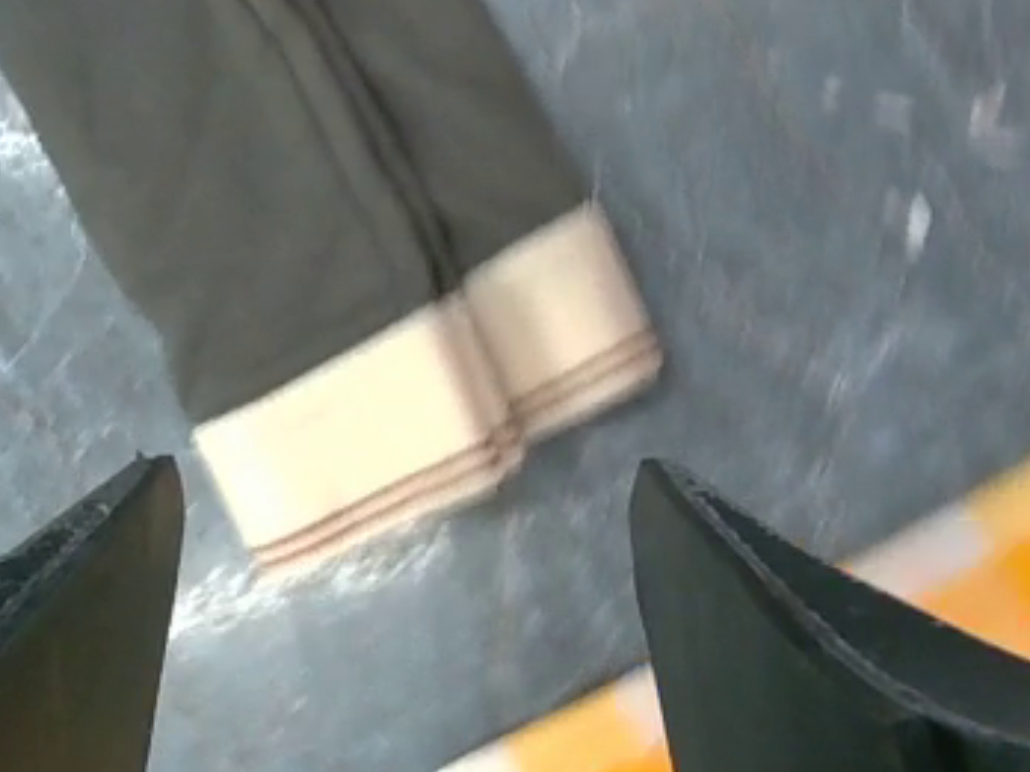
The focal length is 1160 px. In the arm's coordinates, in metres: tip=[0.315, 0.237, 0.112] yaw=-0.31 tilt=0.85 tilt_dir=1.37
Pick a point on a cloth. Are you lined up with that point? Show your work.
Cloth: at (312, 161)
Spot straight below the gripper: (453, 438)
Gap right in the picture: about -0.033 m
Gap up in the picture: about 0.057 m
Picture right, in the arm's axes = (cos(yaw), sin(yaw)) = (cos(-0.31), sin(-0.31)) = (0.952, -0.305)
Picture up, in the arm's axes = (-sin(yaw), cos(yaw)) = (0.305, 0.952)
Move = gap right * picture right + gap up * picture up = -0.033 * (0.952, -0.305) + 0.057 * (0.305, 0.952) = (-0.014, 0.064) m
Goal = tip + move = (0.315, 0.237) + (-0.014, 0.064) = (0.301, 0.301) m
Distance to move = sqrt((-0.014)^2 + 0.064^2) = 0.066 m
Lined up (within 0.02 m)? 0.066 >= 0.02, so no
